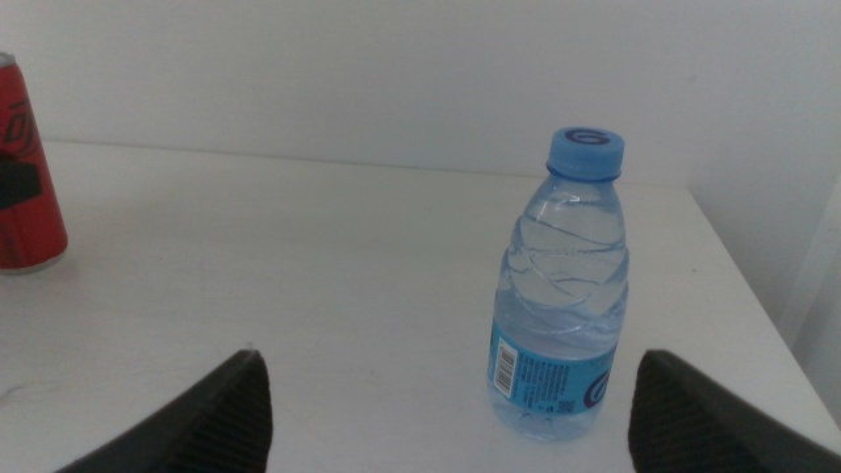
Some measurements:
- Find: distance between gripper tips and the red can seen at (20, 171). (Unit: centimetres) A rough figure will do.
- Something like 40 centimetres.
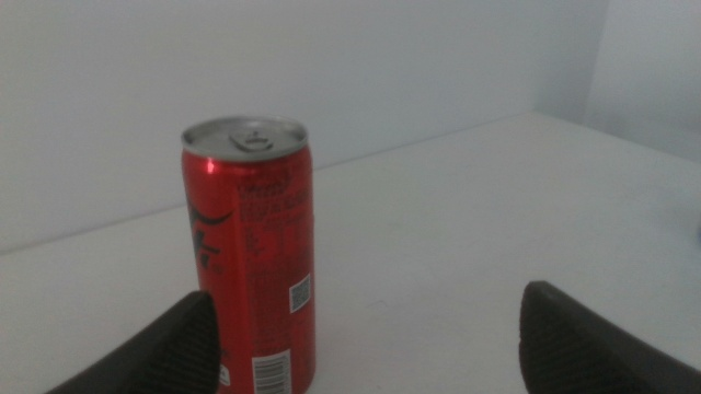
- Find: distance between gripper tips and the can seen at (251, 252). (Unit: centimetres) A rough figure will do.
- Something like 11 centimetres.
